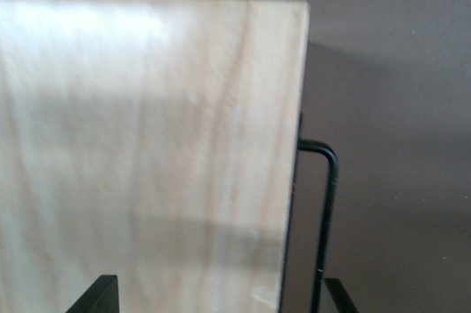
### how far away is the black bar handle seen at (324, 235) from the camera in this shot
Answer in metres.
0.267

### Aligning with the black bar handle seen at (324, 235). Lateral correction? Vertical correction (metres)? Positive means right and up.
(0.074, 0.001)

